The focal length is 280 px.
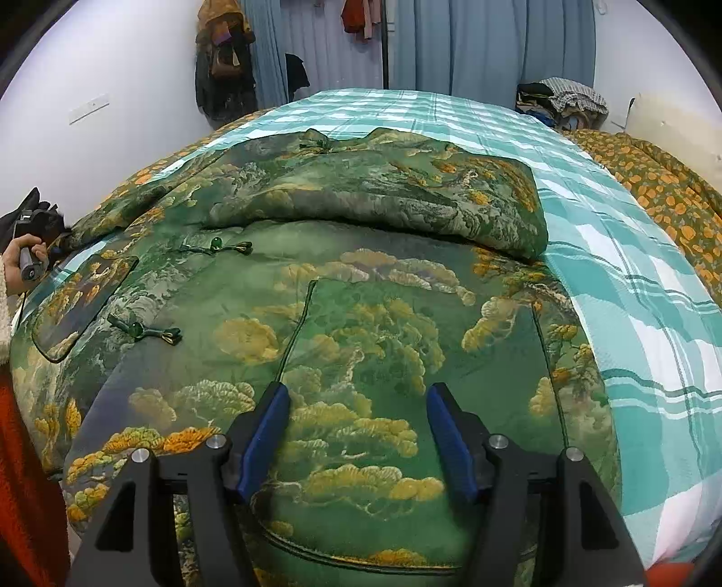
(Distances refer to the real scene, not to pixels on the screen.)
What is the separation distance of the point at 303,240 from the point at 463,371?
0.138 metres

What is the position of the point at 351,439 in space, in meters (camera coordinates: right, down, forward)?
(-0.002, 0.047, 0.095)

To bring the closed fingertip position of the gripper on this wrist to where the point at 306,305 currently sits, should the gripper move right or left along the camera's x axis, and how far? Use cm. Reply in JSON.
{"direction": "left", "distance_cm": 2.7}

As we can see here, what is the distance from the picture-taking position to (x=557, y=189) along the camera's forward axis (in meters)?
0.359

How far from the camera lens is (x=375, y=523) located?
72 millimetres

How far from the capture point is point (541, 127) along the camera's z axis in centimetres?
84.1

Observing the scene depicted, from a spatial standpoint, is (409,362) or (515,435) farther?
(409,362)

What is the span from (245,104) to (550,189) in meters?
2.478

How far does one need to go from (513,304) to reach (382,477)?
0.116 meters

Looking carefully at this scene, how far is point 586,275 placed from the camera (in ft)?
0.645

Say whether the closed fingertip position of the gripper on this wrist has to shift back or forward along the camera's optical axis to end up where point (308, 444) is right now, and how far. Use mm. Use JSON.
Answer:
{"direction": "back", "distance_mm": 36}

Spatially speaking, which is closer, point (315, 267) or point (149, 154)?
point (315, 267)

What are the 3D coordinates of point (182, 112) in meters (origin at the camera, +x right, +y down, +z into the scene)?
(-1.418, -1.622, 1.494)

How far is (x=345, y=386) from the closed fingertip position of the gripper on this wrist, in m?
0.021

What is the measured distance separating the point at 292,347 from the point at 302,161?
0.297m

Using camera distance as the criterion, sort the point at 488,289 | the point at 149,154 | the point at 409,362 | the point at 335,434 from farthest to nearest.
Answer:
the point at 149,154, the point at 488,289, the point at 409,362, the point at 335,434

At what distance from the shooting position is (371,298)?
0.144 meters

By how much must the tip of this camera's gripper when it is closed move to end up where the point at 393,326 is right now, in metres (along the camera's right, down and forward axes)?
(0.016, -0.030, 0.001)

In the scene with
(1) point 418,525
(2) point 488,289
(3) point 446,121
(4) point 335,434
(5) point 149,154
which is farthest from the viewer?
(5) point 149,154

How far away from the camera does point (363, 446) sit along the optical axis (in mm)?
93

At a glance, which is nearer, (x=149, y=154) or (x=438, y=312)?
(x=438, y=312)

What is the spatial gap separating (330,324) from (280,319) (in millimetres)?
27

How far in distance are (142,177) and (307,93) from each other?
300.9 cm

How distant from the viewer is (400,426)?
98 millimetres

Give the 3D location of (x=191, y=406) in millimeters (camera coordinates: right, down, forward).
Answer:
(-72, 41, 101)

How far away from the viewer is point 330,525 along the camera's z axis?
0.072m

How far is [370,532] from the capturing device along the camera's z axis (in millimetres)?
70
